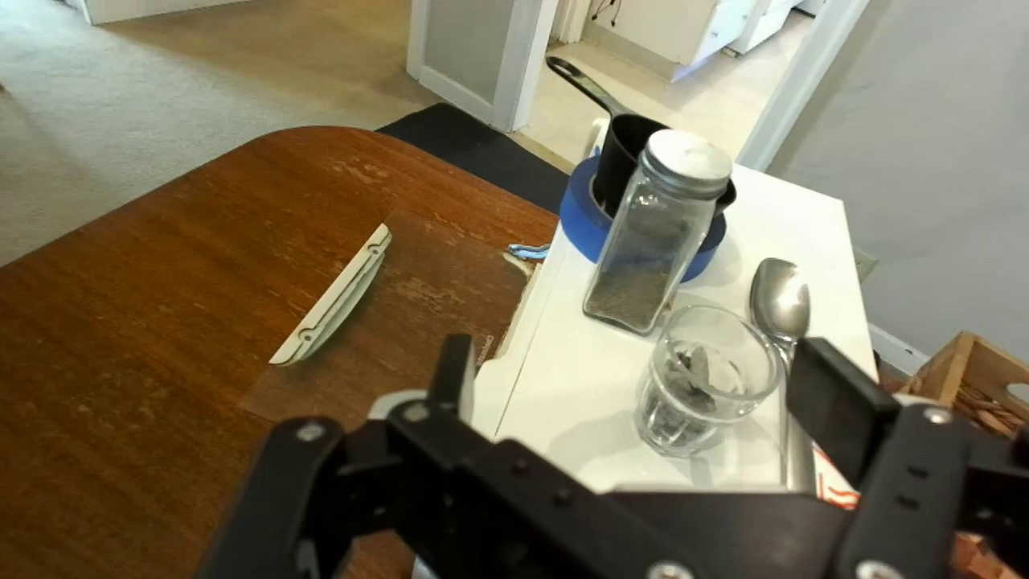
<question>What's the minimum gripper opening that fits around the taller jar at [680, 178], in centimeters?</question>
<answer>I'd put it at 4.3cm.</answer>
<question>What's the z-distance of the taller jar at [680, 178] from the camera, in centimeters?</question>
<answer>It's roughly 26.6cm from the lens.</answer>
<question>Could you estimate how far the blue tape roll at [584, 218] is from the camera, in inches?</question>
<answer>Maybe 14.5in.</answer>
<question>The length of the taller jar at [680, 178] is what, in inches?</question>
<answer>Roughly 4.3in.</answer>
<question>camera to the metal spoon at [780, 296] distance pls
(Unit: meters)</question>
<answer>Roughly 0.358m.</answer>
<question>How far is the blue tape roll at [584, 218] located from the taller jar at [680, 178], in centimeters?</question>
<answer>roughly 10.6cm</answer>
